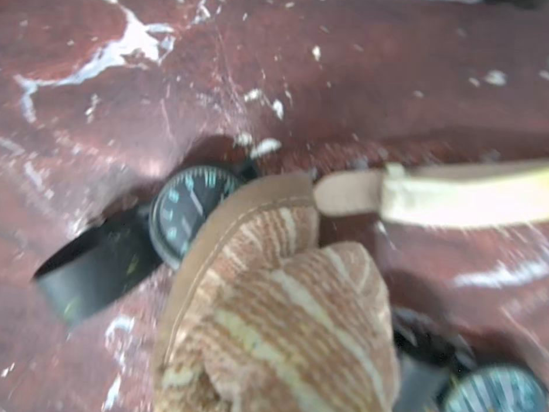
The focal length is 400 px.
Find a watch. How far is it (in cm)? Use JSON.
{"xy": [143, 238], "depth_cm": 14.4}
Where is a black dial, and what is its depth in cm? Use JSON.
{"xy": [198, 190], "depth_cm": 13.9}
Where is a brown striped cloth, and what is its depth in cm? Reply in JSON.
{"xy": [276, 353], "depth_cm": 7.3}
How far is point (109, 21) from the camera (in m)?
0.14
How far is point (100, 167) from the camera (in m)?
0.16
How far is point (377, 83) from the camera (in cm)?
13.1
